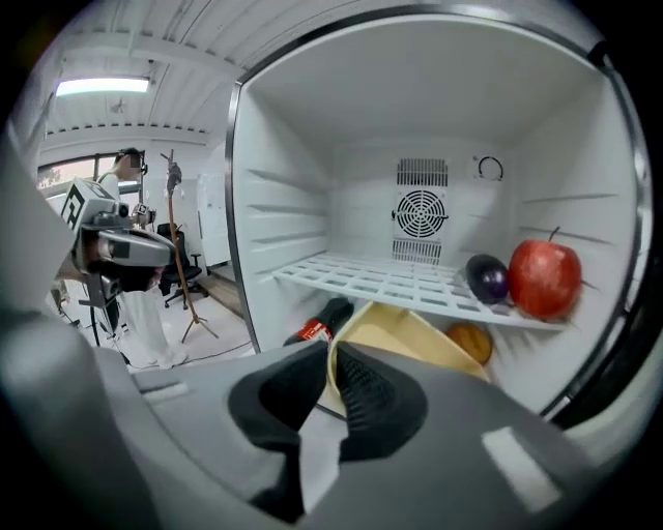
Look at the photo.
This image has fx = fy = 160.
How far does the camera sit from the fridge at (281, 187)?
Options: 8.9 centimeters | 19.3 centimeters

19.3 centimeters

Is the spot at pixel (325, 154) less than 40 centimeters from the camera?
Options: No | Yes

Yes

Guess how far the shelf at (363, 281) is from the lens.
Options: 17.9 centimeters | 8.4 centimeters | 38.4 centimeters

17.9 centimeters

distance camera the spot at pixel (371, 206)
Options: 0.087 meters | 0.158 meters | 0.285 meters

0.285 meters

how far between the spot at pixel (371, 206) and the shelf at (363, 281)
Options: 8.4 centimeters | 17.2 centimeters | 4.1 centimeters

17.2 centimeters

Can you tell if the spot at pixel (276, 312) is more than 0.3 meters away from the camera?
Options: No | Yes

No

